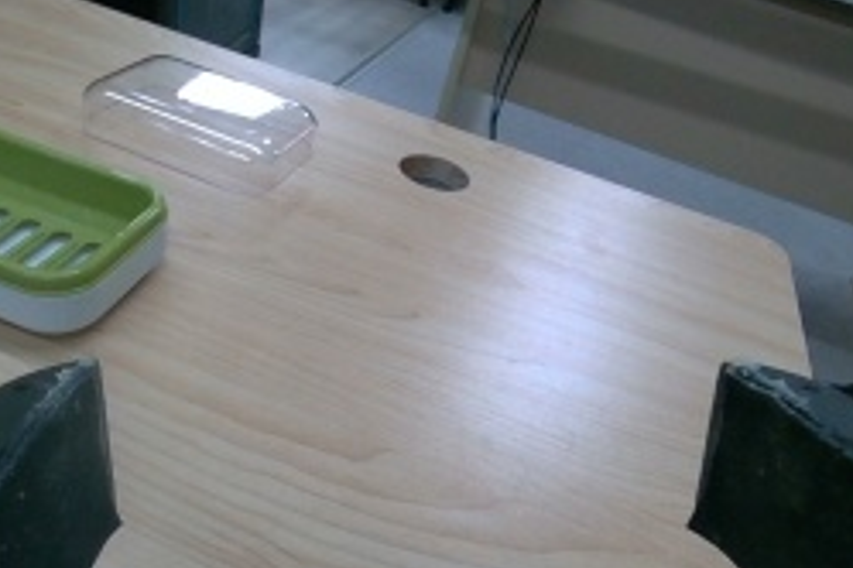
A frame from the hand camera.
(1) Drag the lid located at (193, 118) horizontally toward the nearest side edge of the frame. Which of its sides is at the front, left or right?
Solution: left
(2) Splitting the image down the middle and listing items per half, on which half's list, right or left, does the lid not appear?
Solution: right
